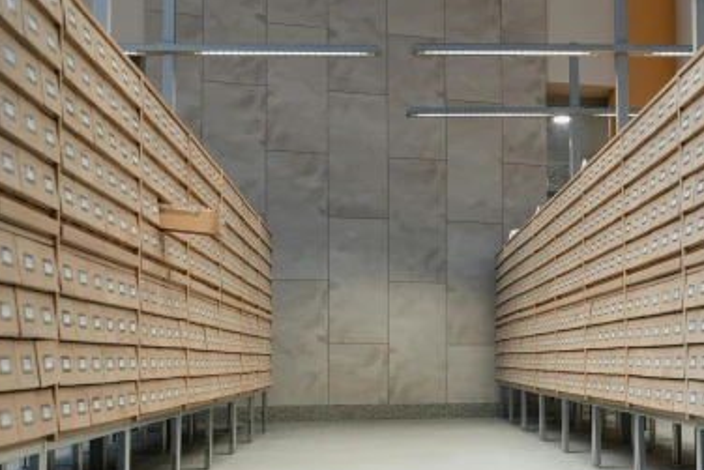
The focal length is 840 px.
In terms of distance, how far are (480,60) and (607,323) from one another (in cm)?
758

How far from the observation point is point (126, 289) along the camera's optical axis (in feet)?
16.0

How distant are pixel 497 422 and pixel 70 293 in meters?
8.85

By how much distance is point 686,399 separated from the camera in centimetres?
467

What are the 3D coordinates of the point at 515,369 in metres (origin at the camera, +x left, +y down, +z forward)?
(-2.15, 1.77, 10.74)

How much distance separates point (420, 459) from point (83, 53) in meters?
4.84

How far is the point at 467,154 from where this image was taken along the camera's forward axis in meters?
13.1

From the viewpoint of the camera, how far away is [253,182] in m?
12.7

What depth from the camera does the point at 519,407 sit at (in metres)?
12.3

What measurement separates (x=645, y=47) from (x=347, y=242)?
545 centimetres

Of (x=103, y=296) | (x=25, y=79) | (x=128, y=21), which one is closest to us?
(x=25, y=79)

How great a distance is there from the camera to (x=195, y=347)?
6.66 metres

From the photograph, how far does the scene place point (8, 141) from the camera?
3.53 m

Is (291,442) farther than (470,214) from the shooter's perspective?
No

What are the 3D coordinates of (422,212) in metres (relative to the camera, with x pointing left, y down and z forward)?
(-1.09, -0.32, 12.90)

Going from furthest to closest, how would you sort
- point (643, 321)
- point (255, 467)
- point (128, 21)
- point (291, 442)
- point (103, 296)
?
point (128, 21) → point (291, 442) → point (255, 467) → point (643, 321) → point (103, 296)

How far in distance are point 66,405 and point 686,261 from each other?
3422 millimetres

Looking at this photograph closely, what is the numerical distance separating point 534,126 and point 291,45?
5.46 metres

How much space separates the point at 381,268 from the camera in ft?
41.6

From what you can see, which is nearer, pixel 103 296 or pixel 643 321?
pixel 103 296

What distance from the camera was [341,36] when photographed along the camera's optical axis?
516 inches

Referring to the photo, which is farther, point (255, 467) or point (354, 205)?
point (354, 205)

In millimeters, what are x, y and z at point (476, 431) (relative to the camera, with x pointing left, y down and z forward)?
(-1595, 2511, 10439)
